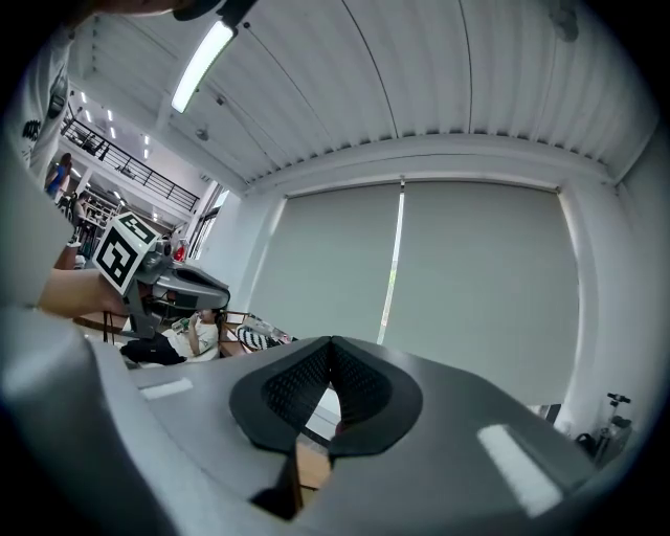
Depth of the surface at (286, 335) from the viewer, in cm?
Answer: roughly 160.3 cm
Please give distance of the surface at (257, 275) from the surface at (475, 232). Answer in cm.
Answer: roughly 254.0 cm
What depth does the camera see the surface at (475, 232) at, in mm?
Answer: roughly 1048 mm
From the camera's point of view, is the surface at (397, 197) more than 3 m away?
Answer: nope
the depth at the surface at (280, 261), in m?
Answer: roughly 1.969 m
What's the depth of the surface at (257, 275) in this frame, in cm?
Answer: roughly 210.3 cm
